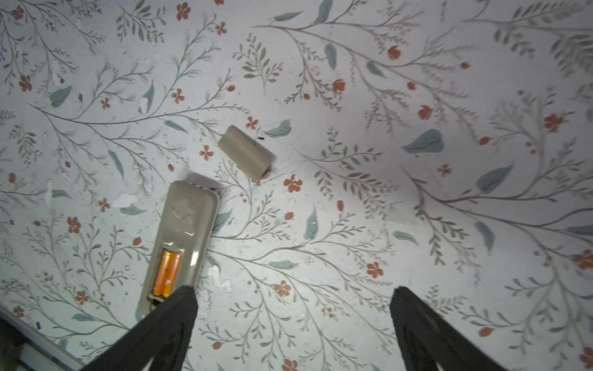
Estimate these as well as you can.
- the batteries at pixel [167, 273] L-R distance from jaws: 119 millimetres left
- the batteries at pixel [167, 273] forward offset from fingertips along the gripper's pointing direction: 79 millimetres
